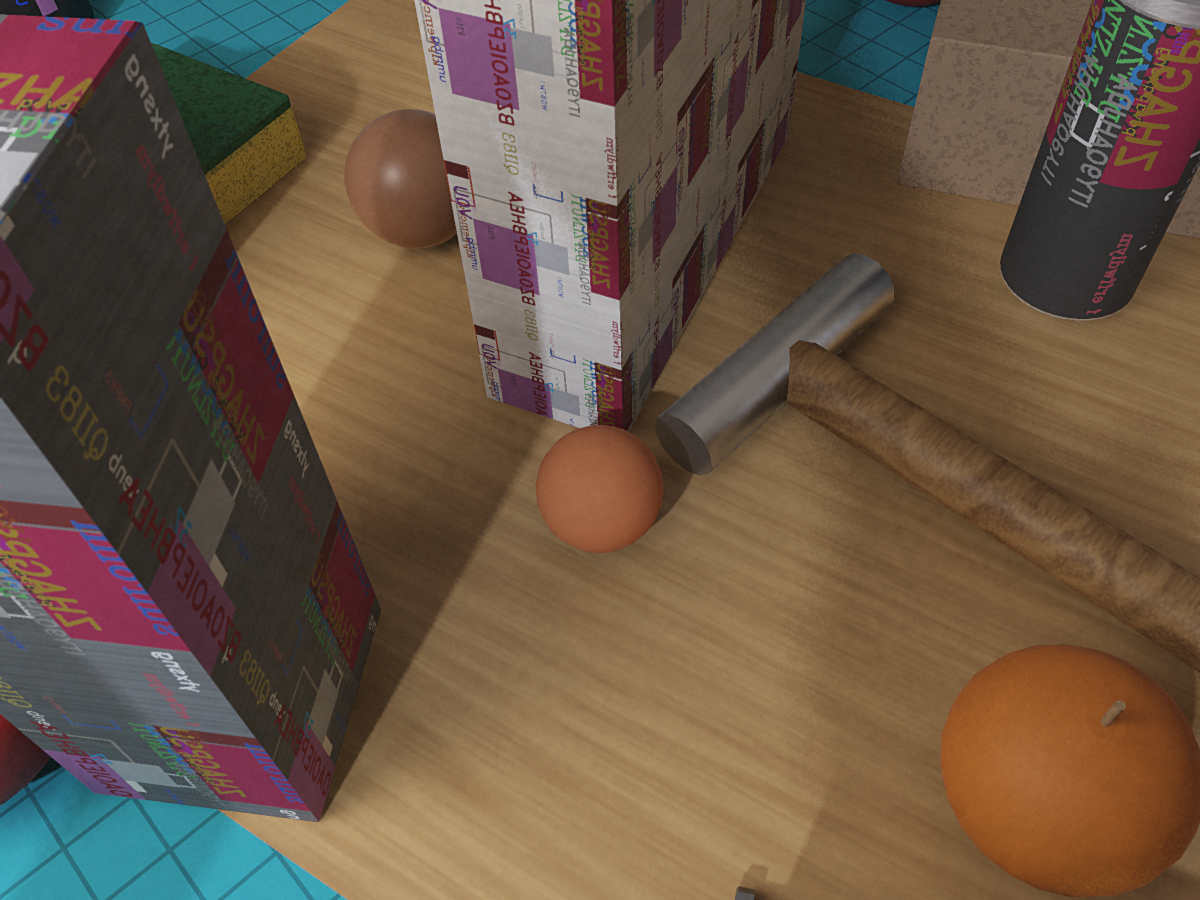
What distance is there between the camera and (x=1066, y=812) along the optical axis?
0.846 feet

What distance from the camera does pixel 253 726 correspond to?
26.1 centimetres

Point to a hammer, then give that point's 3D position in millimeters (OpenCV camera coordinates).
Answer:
(923,454), at (110, 2, 361)

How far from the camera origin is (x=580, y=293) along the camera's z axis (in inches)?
13.46

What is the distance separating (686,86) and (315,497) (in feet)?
0.555

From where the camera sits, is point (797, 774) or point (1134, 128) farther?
point (1134, 128)

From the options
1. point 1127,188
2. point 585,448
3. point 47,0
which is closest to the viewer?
point 585,448

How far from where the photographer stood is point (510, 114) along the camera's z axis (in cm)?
29.7

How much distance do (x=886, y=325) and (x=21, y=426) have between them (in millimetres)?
337

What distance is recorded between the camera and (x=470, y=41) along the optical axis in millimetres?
284

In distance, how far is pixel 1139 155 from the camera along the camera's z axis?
0.358 meters

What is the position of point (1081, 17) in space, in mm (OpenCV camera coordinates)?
(193, -173, 426)

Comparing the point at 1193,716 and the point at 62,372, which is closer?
the point at 62,372

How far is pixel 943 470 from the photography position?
14.08 inches

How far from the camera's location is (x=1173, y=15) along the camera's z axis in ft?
1.058

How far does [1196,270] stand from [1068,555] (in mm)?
178

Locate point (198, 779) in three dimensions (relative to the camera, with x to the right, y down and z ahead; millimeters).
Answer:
(-112, 92, 296)

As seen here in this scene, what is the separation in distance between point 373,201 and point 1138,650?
32.1 cm
